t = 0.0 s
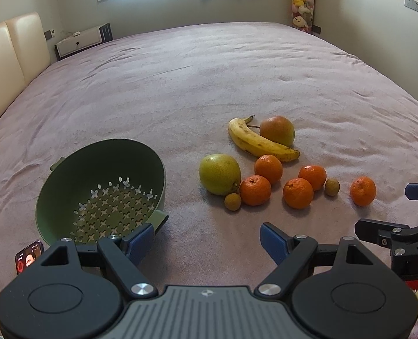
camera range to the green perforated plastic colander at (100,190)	34.2 cm
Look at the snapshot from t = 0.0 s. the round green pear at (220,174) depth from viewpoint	30.4 cm
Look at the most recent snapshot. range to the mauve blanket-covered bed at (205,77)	62.9 cm
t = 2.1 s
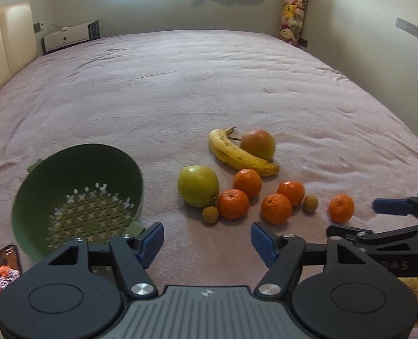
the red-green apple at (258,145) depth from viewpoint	37.4 cm
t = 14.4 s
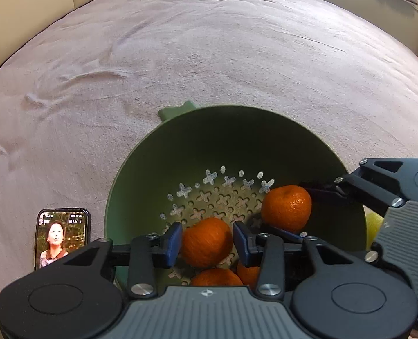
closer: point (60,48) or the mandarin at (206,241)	the mandarin at (206,241)
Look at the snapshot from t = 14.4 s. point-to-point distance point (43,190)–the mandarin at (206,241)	21.5 cm
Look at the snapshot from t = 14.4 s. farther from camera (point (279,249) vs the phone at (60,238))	the phone at (60,238)
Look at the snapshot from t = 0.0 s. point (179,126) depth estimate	45.4 cm
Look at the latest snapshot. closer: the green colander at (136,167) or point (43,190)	the green colander at (136,167)
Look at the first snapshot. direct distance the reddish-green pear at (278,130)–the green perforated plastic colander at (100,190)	32.8 cm
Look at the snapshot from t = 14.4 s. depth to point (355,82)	37.9 cm
